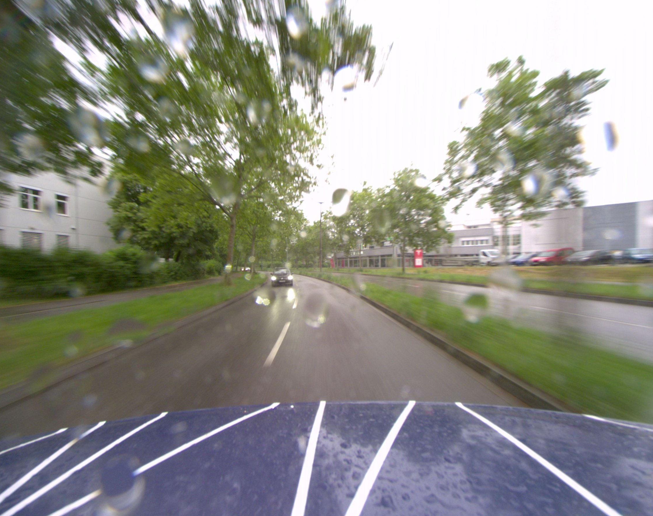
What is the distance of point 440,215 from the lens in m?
27.0

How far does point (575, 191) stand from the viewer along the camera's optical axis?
126 inches

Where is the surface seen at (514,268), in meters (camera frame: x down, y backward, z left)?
(1.03, -24.35, -17.19)

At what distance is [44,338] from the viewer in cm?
562

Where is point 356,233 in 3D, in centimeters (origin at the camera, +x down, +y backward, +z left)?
(-407, -4500, -504)

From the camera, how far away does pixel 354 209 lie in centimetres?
4345

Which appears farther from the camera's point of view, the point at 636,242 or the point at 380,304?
the point at 636,242

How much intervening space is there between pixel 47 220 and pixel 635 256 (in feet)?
190

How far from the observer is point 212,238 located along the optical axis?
1316 inches

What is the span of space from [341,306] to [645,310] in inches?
372

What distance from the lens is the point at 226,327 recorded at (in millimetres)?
7679

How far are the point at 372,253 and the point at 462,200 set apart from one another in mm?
47069

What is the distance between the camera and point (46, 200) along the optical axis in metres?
24.8

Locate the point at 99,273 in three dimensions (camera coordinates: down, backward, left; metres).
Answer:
(0.88, -14.91, 13.01)

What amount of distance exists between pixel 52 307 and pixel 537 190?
75.1 feet

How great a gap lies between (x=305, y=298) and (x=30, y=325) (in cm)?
957

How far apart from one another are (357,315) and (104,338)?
22.1 ft

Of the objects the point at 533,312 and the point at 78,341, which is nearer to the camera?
the point at 78,341

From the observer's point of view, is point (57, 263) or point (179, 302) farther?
point (57, 263)

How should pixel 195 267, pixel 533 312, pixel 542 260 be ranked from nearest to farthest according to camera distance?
pixel 533 312
pixel 542 260
pixel 195 267

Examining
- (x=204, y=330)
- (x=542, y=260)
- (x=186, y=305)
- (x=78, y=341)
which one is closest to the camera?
(x=78, y=341)

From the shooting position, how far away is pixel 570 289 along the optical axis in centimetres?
321

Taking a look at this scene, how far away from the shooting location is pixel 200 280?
31.3 metres
